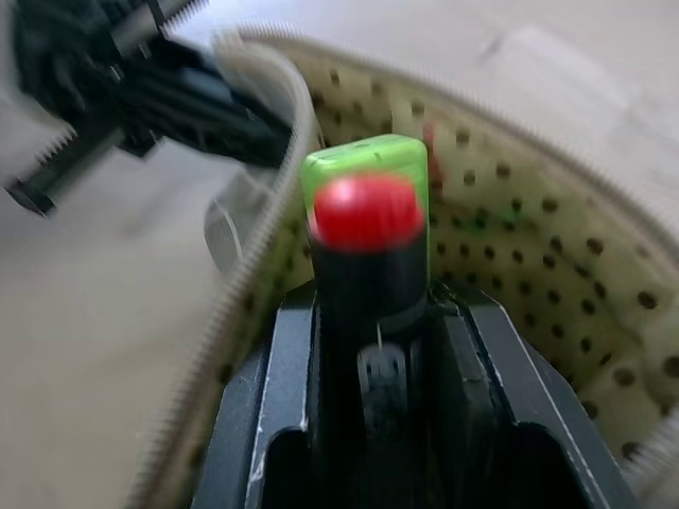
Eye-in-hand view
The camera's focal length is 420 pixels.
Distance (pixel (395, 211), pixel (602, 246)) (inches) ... 2.0
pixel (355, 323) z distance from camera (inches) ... 2.7
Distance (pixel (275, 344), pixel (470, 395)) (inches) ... 1.2
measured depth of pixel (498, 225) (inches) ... 4.3
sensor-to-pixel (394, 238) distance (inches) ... 2.5
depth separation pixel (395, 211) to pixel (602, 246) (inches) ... 0.9
